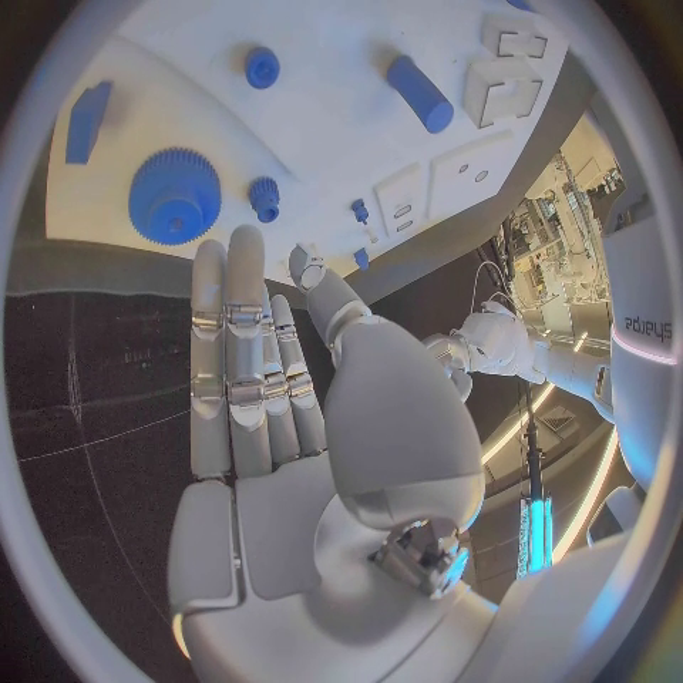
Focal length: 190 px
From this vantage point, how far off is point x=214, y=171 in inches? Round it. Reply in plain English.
Approximately 3 inches.
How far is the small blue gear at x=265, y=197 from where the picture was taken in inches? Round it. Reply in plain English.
It's roughly 5 inches from the lens.
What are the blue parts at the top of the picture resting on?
The blue parts are resting on a white surface.
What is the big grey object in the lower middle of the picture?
It is a robotic hand with jointed fingers.
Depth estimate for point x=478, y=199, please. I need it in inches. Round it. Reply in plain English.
9 inches from the camera.
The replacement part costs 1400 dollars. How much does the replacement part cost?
1400 dollars
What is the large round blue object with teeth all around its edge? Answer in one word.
Gear
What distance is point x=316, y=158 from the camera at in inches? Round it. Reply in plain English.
Somewhere near 4 inches.
